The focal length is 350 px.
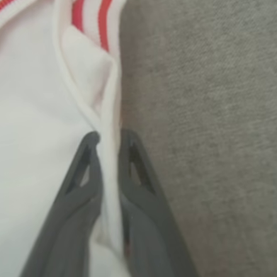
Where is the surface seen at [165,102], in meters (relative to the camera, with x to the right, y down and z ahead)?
(0.009, -0.012, 0.110)

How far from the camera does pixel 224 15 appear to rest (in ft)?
0.393

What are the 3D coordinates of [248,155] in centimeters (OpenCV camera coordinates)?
(3.1, 0.5, 10.1)

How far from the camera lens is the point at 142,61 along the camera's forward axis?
11.7 cm

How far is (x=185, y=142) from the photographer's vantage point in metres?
0.105

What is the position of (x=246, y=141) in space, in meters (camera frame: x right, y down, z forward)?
(0.031, 0.001, 0.102)

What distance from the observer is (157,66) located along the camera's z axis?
11.5 cm

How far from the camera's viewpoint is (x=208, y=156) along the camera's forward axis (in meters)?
0.102

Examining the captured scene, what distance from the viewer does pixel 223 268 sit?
0.092 meters

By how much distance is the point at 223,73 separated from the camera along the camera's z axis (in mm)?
111

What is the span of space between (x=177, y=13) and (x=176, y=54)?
0.059 ft

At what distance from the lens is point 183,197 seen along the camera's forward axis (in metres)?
0.099

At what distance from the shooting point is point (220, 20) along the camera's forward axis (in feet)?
0.391
